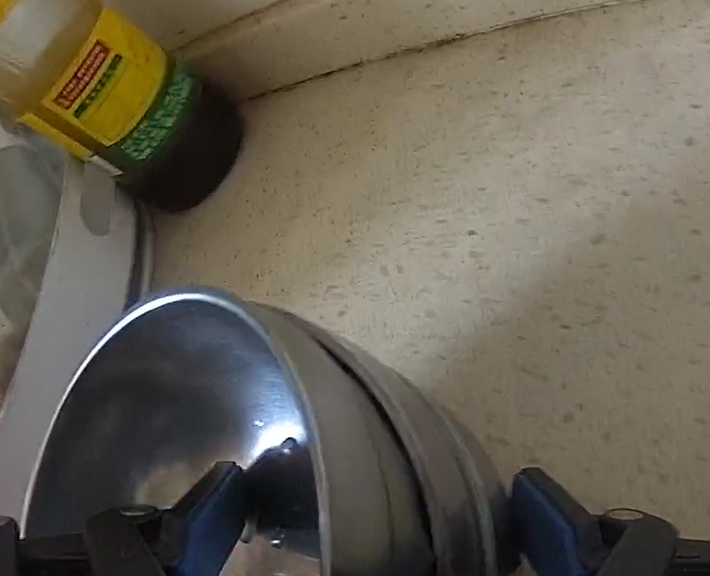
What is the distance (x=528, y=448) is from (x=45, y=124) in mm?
241

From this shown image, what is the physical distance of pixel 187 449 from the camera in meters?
0.179

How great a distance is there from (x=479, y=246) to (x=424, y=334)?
3.5 cm

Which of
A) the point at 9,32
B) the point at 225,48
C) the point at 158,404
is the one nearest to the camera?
the point at 158,404

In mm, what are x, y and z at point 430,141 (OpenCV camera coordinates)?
(29, -58, 252)

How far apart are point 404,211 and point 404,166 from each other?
0.072 ft

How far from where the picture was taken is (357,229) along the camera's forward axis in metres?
0.254

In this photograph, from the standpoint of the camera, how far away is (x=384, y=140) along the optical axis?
0.268m

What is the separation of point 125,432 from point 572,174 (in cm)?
16.0

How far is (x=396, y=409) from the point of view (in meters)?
0.114

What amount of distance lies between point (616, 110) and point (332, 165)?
4.85 inches

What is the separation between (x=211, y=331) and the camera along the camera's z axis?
0.529ft

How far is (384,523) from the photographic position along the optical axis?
99 mm

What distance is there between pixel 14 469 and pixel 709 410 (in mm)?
268

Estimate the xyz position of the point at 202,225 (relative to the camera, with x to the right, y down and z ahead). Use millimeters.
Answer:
(-75, -31, 317)

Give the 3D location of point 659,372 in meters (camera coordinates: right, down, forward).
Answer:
(0.082, 0.022, 0.163)

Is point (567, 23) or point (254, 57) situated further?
point (254, 57)

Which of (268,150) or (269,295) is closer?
(269,295)

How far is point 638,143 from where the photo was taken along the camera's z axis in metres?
0.196

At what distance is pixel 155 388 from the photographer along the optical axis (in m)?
0.172

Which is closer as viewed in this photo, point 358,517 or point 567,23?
point 358,517

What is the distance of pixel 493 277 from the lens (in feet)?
0.682

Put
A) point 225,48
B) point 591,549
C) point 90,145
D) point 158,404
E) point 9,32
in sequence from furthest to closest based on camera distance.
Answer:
1. point 225,48
2. point 90,145
3. point 9,32
4. point 158,404
5. point 591,549
